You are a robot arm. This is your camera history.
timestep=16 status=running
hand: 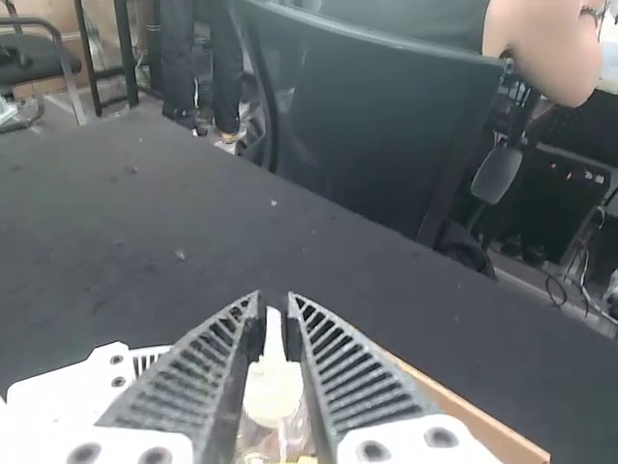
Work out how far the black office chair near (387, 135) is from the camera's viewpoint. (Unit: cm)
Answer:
76.3 cm
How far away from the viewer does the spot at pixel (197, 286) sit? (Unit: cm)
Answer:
43.0 cm
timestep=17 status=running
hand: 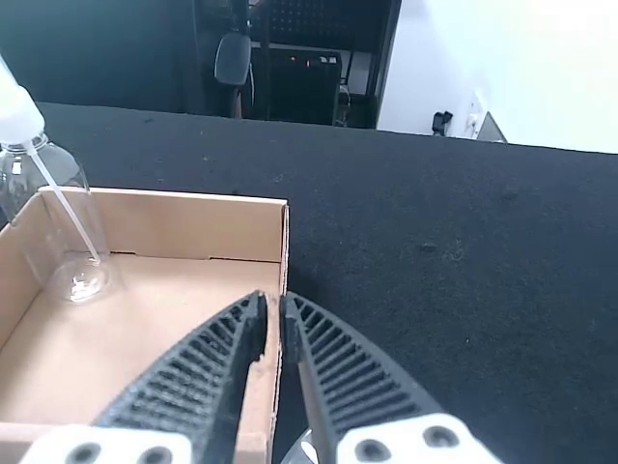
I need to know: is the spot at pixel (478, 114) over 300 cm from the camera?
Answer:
Nope
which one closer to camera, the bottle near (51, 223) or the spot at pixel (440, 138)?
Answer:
The bottle near (51, 223)
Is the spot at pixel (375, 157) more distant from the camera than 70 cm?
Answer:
Nope
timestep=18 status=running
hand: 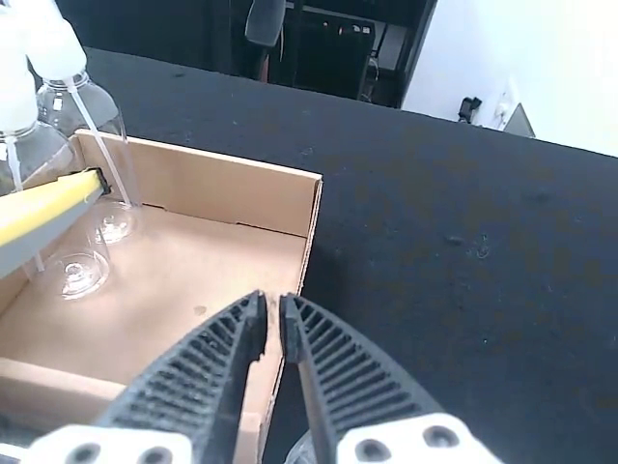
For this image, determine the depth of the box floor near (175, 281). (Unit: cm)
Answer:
25.5 cm
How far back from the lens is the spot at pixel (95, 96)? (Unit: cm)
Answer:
20.8 cm
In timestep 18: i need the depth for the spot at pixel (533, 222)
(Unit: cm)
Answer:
33.4 cm
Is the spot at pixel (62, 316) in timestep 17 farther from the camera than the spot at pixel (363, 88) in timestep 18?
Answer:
Nope
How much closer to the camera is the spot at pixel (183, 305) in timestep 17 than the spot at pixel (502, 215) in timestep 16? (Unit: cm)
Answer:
121.7 cm
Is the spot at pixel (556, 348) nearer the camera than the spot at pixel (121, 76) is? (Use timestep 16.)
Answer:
Yep
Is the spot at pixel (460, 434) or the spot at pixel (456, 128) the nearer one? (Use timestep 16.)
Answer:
The spot at pixel (460, 434)
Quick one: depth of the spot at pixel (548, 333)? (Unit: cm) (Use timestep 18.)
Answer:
26.3 cm
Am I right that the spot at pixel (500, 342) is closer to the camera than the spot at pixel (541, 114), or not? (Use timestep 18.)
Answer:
Yep
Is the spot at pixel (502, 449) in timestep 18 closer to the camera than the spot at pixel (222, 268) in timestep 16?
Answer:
Yep
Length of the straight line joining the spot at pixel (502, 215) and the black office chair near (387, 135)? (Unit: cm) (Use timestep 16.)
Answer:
90.3 cm
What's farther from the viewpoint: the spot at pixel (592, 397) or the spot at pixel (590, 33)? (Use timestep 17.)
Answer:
The spot at pixel (590, 33)
